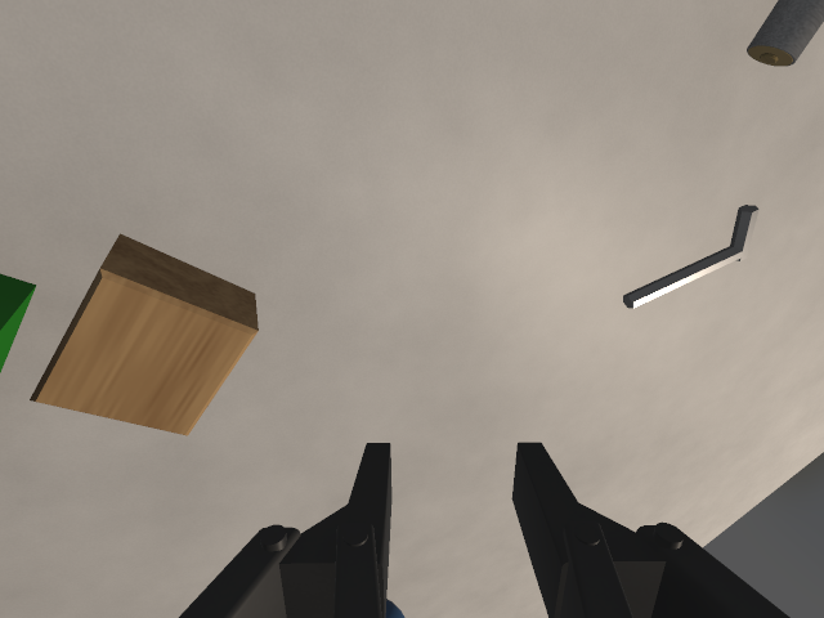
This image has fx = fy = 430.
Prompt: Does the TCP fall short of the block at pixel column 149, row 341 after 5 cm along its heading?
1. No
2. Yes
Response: 1.

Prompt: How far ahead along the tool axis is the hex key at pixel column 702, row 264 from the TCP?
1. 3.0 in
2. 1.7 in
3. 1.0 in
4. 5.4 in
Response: 4.

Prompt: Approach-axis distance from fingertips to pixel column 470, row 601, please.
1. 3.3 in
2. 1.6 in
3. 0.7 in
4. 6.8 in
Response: 4.

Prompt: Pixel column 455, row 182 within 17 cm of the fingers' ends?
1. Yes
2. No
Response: 1.

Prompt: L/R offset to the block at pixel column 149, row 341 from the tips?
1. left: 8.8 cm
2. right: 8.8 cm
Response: 1.

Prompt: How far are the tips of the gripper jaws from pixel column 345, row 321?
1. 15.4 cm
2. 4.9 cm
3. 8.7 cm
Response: 3.

